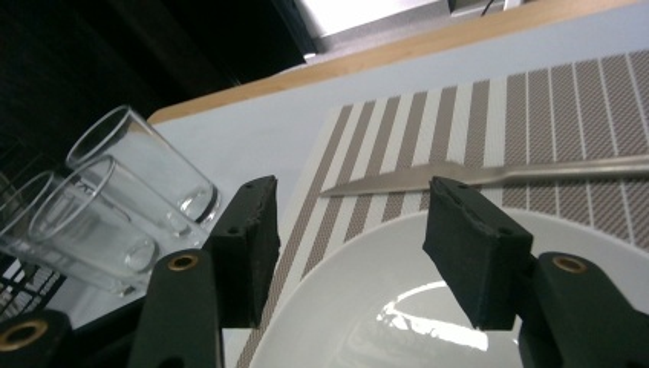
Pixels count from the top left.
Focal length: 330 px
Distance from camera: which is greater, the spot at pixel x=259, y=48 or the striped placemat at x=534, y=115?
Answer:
Looks like the spot at pixel x=259, y=48.
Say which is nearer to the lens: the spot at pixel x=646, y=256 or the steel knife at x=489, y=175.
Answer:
The spot at pixel x=646, y=256.
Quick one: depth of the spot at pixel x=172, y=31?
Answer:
Roughly 138.3 cm.
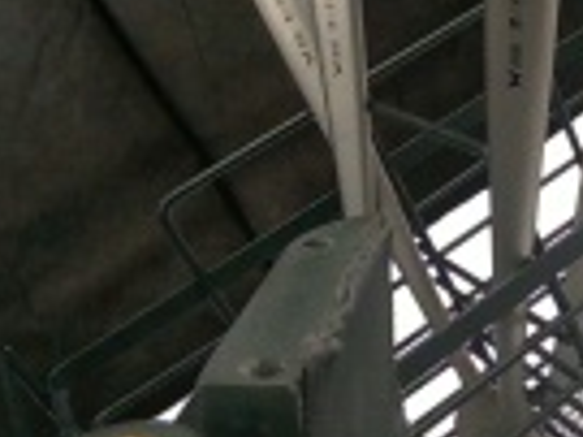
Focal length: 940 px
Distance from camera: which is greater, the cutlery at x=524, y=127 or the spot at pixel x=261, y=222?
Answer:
Looks like the spot at pixel x=261, y=222.
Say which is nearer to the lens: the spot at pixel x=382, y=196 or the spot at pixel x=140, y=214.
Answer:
The spot at pixel x=382, y=196.
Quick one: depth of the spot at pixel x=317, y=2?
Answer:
Roughly 22.4 cm.
